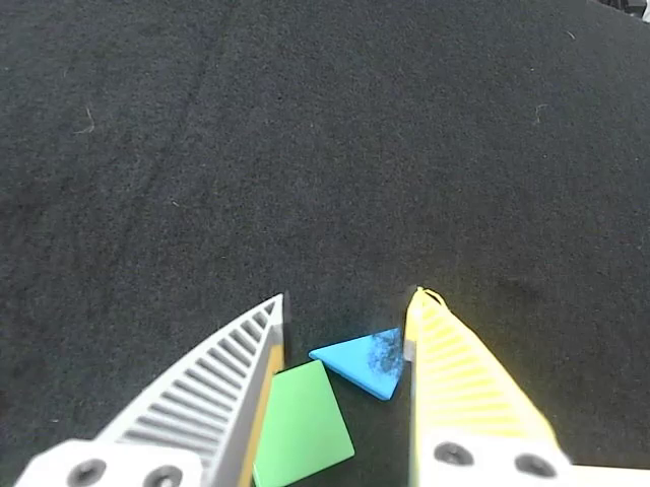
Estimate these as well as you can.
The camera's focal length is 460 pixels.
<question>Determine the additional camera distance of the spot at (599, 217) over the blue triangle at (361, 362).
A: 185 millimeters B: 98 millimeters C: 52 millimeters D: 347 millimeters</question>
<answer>C</answer>
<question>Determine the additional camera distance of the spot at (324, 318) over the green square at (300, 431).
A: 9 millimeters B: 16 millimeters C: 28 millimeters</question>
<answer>C</answer>
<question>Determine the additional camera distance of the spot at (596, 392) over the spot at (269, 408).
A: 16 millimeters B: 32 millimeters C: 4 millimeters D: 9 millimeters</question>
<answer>B</answer>
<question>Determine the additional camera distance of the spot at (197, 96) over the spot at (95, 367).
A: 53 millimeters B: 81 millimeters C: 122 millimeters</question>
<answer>A</answer>
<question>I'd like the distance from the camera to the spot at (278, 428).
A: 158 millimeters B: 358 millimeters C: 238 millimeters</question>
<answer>A</answer>
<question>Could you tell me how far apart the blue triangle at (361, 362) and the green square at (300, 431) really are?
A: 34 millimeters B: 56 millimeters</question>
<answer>A</answer>
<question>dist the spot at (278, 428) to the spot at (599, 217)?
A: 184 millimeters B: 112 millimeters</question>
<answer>A</answer>
